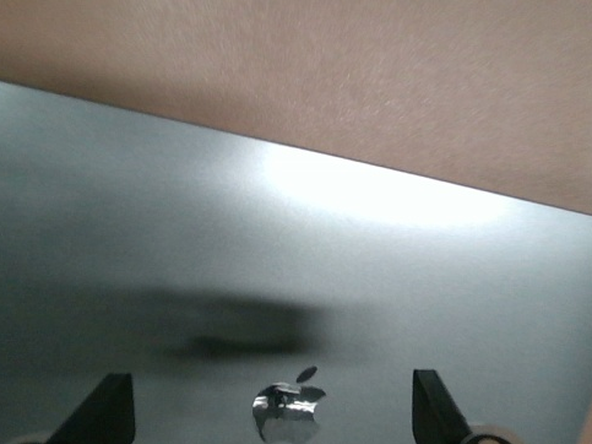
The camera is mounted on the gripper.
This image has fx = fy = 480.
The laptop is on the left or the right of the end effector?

Left.

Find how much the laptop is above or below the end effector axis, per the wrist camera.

0.048m up.

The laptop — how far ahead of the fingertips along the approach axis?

0.012m.

